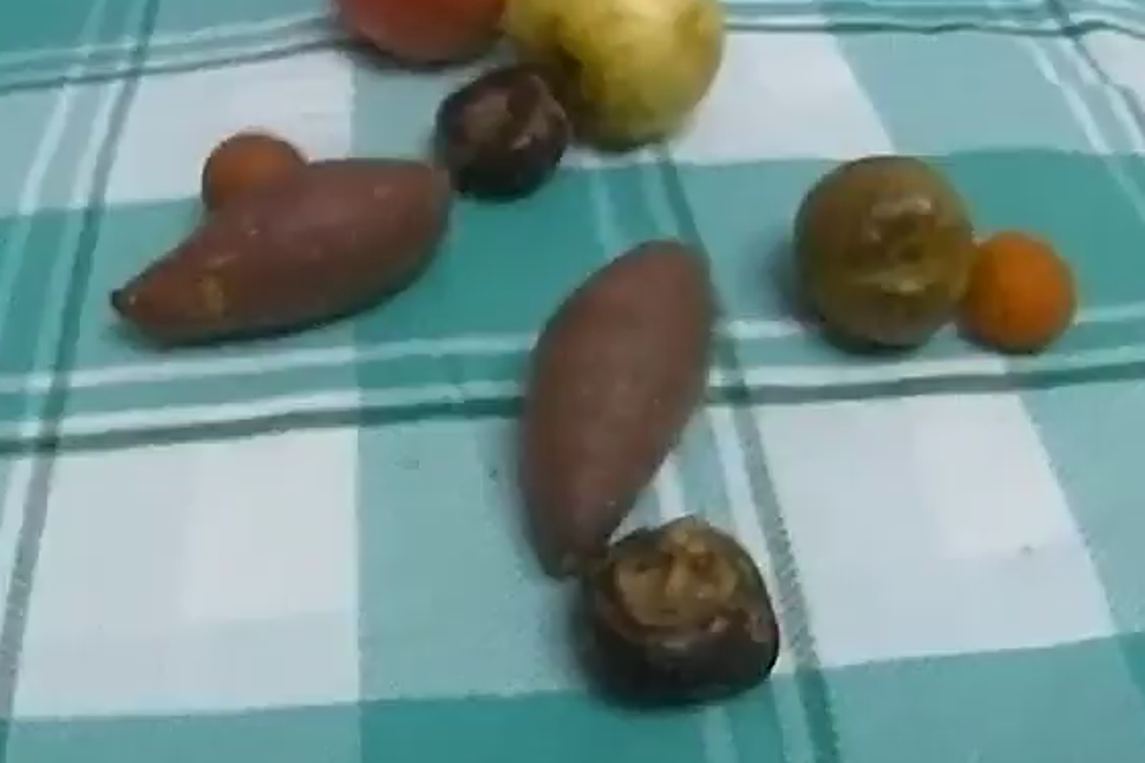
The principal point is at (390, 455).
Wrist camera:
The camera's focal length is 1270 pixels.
Please state where the sweet potato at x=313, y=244 is relative to the camera as three numbers (x, y, z) in mm, using axes x right, y down, z forward. Answer: (-18, -49, 317)
